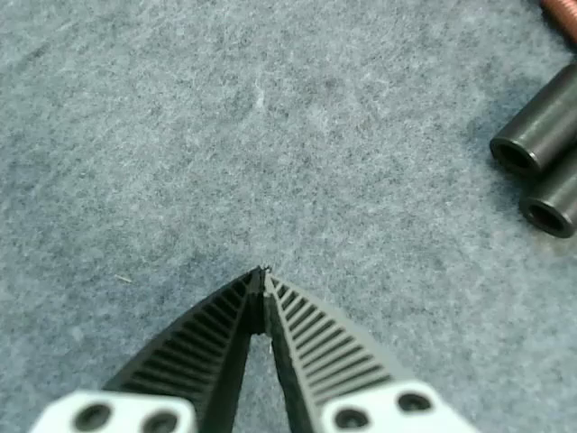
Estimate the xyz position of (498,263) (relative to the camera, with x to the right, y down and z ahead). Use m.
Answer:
(0.068, 0.016, 0.133)

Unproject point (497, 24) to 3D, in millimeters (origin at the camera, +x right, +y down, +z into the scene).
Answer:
(74, -67, 144)

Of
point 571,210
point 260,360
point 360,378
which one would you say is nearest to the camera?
point 360,378

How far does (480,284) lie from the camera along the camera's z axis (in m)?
0.133

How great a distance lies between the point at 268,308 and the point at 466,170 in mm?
82

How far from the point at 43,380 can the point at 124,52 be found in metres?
0.123

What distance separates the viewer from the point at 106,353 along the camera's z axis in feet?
0.468

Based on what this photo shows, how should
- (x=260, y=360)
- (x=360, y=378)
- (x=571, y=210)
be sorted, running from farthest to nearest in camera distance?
(x=260, y=360) → (x=571, y=210) → (x=360, y=378)

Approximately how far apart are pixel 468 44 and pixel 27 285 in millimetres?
180

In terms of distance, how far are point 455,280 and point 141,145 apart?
0.395 ft

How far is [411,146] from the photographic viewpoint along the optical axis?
5.56 inches

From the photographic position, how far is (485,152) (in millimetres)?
139

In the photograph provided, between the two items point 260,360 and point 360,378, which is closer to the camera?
point 360,378

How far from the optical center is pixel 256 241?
0.143 metres

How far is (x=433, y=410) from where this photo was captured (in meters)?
0.071

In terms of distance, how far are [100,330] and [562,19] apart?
0.192 metres

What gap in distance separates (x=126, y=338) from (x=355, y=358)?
9.1 centimetres

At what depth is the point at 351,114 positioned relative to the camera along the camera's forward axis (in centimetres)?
14.5

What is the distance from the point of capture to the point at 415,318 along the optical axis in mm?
134

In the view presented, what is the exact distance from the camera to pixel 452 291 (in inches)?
5.27

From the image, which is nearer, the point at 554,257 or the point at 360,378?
the point at 360,378

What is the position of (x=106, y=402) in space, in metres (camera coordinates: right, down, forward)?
(-0.031, 0.032, 0.071)
